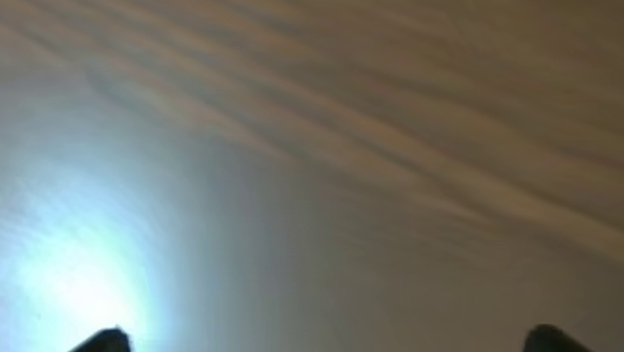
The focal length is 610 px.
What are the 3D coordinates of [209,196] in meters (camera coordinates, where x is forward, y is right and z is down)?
(0.303, -0.051, 0.010)

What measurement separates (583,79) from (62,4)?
251 mm

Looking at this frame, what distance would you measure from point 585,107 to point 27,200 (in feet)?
0.919

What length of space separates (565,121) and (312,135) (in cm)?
12.3

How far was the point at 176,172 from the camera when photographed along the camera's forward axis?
300mm

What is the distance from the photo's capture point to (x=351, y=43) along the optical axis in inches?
11.20

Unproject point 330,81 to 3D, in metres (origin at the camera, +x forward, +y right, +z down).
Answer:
(0.289, 0.009, -0.046)

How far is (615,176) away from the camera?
297mm

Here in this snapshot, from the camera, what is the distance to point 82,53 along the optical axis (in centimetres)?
28.8

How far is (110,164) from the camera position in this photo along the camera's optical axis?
0.300 m

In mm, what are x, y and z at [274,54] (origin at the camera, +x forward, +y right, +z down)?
(286, -18, -58)

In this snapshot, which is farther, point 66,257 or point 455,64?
point 66,257

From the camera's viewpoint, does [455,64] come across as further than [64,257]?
No

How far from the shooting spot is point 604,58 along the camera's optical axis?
28.4 centimetres

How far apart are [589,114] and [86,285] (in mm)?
267

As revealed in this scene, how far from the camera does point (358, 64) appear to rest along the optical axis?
0.287 metres

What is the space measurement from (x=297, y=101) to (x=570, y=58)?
13.2 centimetres

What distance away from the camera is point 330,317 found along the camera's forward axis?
0.317m

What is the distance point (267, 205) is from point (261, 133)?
3.7 centimetres

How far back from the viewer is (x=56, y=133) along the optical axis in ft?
0.974
